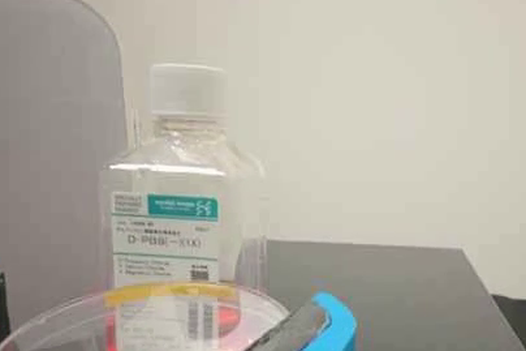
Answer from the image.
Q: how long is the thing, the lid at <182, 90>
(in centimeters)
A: I'd say 3.6 cm.
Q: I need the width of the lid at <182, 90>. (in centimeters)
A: About 2.5 cm.
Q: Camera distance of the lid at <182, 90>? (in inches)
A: Roughly 11.2 in from the viewpoint.
